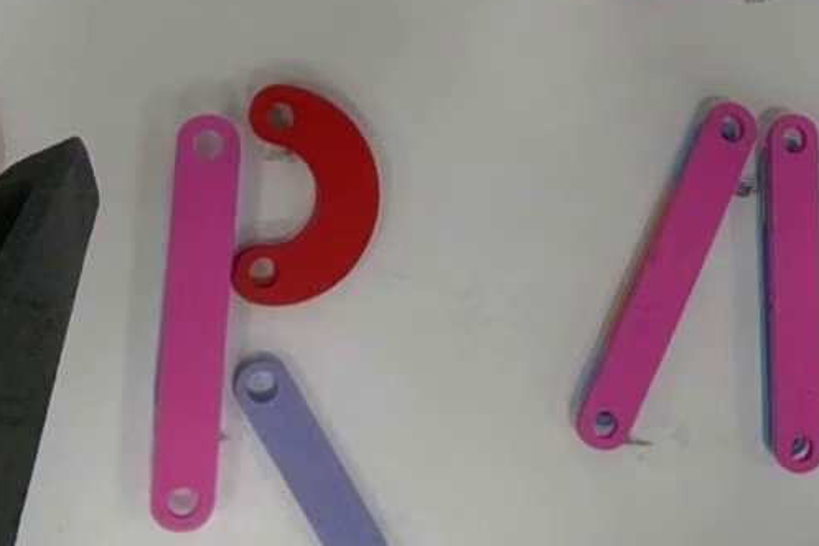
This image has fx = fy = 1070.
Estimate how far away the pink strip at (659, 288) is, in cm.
37.8
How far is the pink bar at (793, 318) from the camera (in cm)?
39.3
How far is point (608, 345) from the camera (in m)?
0.368
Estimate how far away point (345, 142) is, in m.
0.346
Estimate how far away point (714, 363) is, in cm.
38.9
